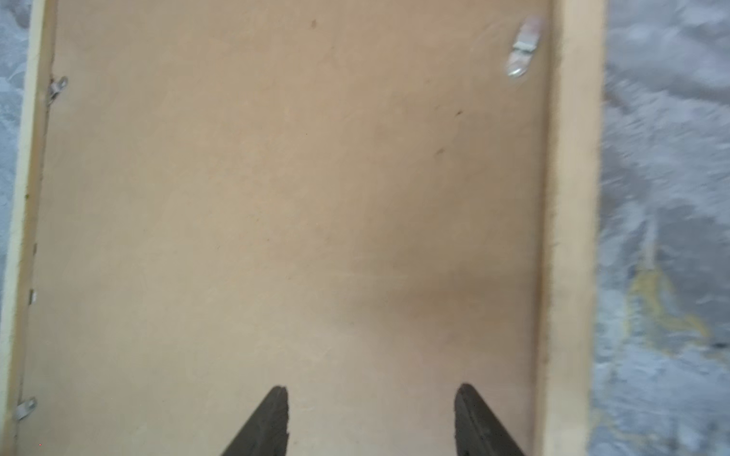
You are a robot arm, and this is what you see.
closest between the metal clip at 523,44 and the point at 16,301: The metal clip at 523,44
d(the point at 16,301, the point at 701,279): 0.406 meters
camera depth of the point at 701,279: 0.114 meters
